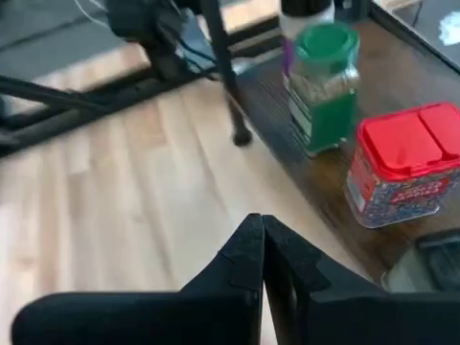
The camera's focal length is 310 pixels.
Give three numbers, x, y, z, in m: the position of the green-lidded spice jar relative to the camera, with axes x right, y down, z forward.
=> (0.067, -0.072, 0.229)
